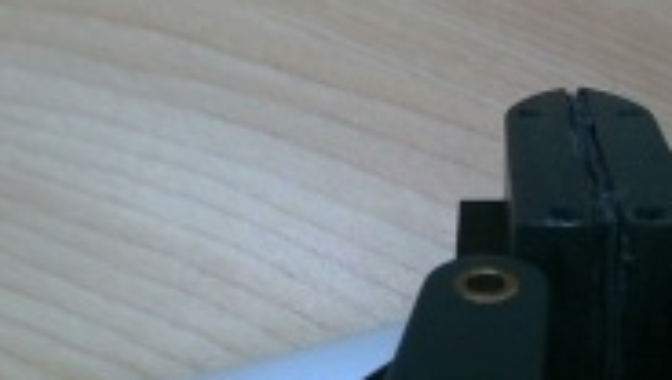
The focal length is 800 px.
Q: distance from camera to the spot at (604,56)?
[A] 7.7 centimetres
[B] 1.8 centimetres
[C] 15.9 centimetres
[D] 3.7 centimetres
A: C
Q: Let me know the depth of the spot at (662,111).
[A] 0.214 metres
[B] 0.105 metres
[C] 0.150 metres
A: C
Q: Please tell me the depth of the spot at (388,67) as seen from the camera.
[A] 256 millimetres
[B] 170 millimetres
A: B
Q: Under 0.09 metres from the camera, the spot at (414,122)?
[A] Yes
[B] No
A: B
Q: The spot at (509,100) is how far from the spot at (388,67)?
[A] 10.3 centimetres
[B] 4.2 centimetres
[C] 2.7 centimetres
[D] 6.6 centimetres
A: C
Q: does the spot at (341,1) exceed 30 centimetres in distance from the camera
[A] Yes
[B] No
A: B
